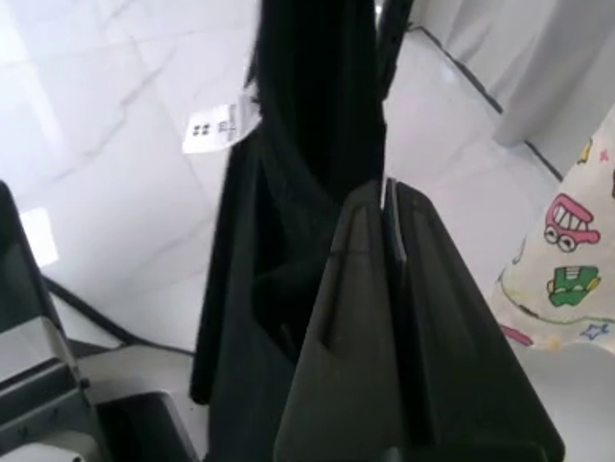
depth reading for point (128, 179): 123 centimeters
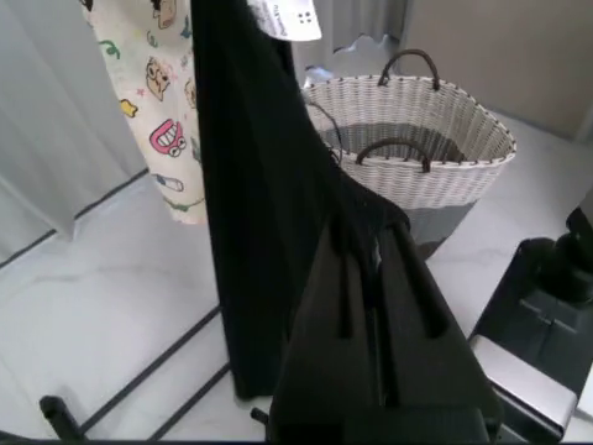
depth reading for point (547, 76): 133 centimeters
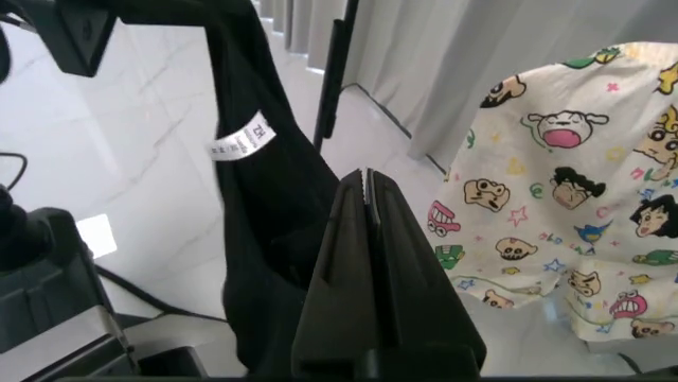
depth reading for point (414, 113): 148 centimeters
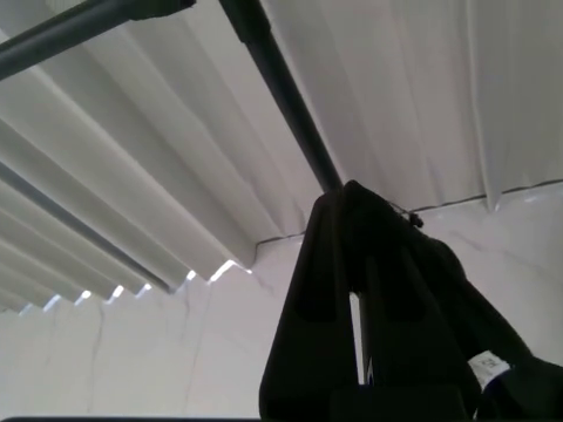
depth reading for point (153, 313): 160 centimeters
